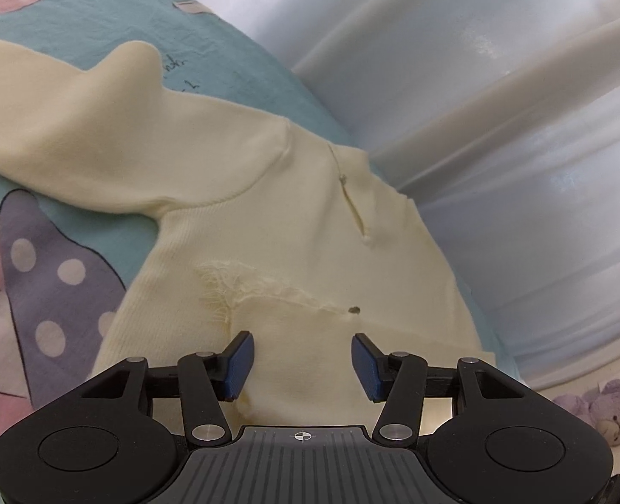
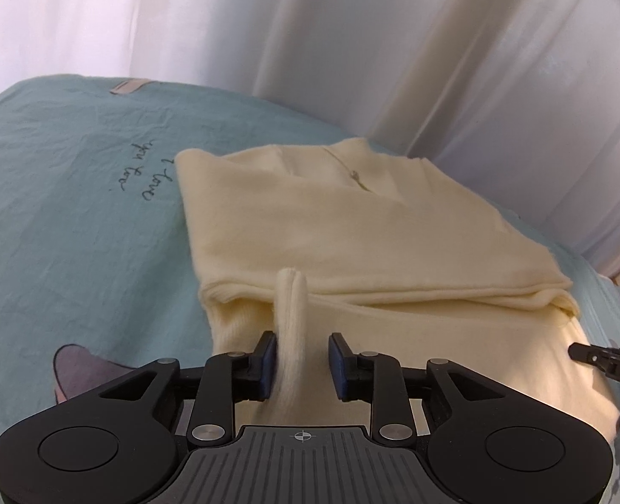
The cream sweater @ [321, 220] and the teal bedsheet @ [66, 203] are 7.6 in apart.
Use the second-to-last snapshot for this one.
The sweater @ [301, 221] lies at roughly 9.6 in from the camera.
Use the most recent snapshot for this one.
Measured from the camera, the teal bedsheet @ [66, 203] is 7.2 in away.
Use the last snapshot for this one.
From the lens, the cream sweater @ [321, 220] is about 9.2 in away.
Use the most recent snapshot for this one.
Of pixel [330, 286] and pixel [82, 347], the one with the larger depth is pixel [330, 286].
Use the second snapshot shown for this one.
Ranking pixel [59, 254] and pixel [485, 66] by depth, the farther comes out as pixel [485, 66].
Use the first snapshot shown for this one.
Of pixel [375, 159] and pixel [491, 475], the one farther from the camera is pixel [375, 159].
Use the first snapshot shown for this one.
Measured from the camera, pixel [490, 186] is 18.3 in away.
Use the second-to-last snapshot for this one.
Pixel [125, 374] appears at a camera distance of 3.2 in.
